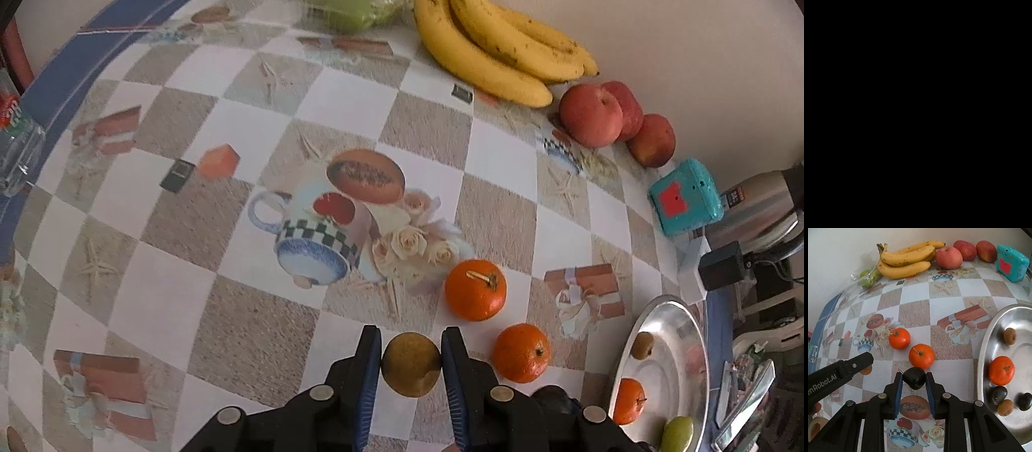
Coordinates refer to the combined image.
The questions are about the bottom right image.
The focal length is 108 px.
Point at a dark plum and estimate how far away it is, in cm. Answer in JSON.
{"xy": [914, 378], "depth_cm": 11.5}
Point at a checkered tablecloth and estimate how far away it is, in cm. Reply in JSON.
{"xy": [948, 297], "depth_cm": 18.8}
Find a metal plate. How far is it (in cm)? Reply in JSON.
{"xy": [985, 350], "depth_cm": 11.0}
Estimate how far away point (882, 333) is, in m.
0.216
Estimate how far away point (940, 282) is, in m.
0.208
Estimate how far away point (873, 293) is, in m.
0.284
